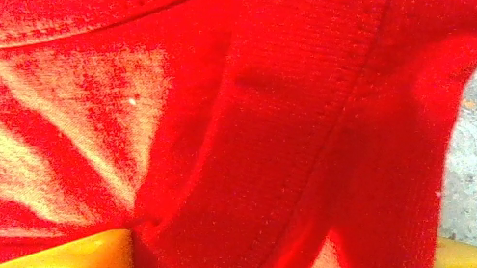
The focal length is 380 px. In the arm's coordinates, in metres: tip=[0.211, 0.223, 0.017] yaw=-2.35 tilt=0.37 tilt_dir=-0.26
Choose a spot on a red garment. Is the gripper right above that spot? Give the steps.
Red garment: at (133, 113)
Spot straight below the gripper: (254, 246)
Error right in the picture ≈ -0.026 m
Error up in the picture ≈ 0.035 m
Picture right, in the arm's axes = (cos(yaw), sin(yaw)) = (cos(-2.35), sin(-2.35)) = (-0.703, -0.711)
Picture up, in the arm's axes = (-sin(yaw), cos(yaw)) = (0.711, -0.703)
Move = error right × picture right + error up × picture up = -0.026 × (-0.703, -0.711) + 0.035 × (0.711, -0.703) = (0.043, -0.006) m
Target = tip + move = (0.211, 0.223) + (0.043, -0.006) = (0.254, 0.217) m
Length of the move = √(0.043² + (-0.006)²) = 0.043 m
Lined up (within 0.02 m)? 0.043 ≥ 0.02, so no
